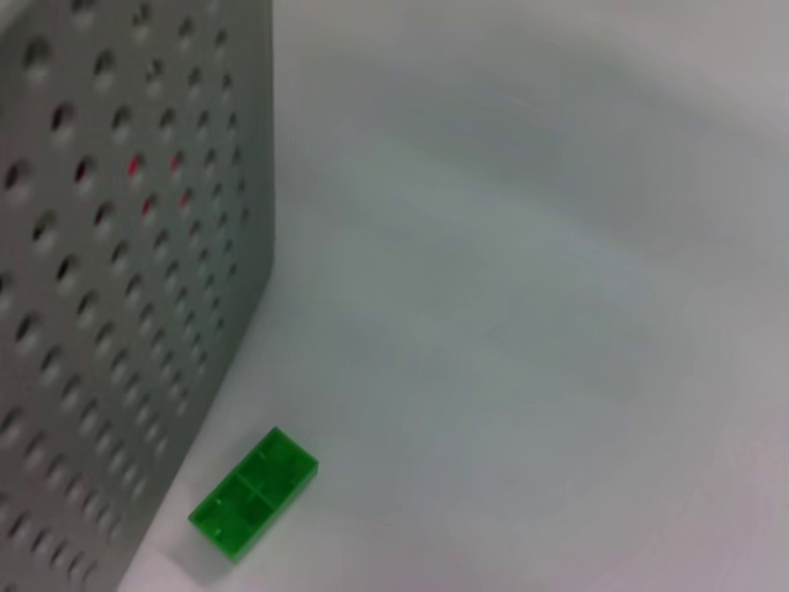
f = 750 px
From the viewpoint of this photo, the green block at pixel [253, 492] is 19 cm away.
